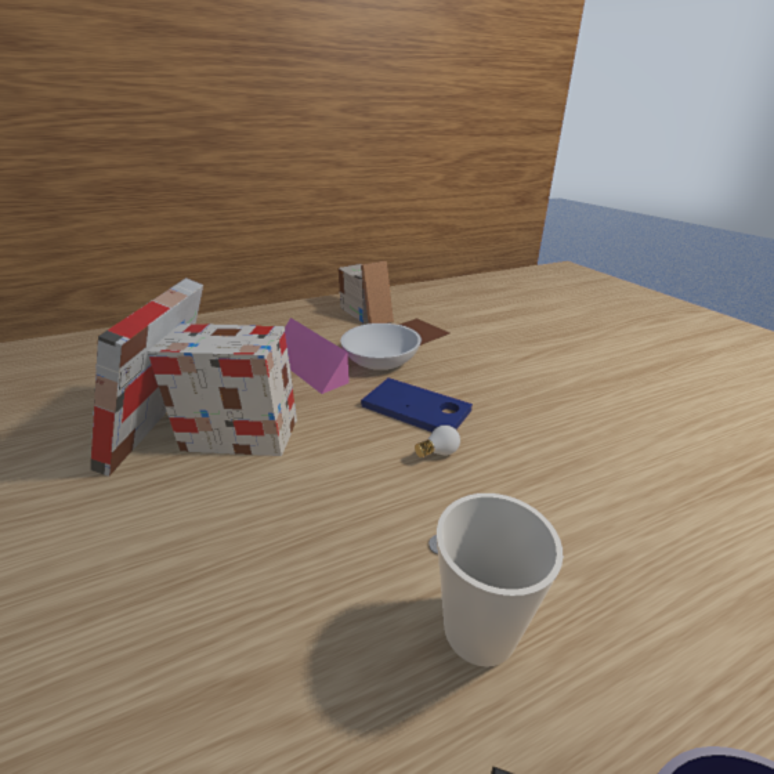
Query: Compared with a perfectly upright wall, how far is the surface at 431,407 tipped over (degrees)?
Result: 89
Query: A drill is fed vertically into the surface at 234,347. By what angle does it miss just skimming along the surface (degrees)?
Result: 89
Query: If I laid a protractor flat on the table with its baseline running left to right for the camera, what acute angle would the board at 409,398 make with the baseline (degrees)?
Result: 32
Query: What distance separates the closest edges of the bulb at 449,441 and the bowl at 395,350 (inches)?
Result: 5
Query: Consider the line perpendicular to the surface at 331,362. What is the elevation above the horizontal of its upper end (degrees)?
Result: 42
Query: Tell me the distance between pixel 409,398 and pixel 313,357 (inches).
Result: 6
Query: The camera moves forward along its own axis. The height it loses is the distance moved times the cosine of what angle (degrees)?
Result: 58
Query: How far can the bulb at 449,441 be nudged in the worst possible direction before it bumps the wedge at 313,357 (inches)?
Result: 6
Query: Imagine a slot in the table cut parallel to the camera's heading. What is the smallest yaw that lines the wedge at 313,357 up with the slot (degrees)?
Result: 39
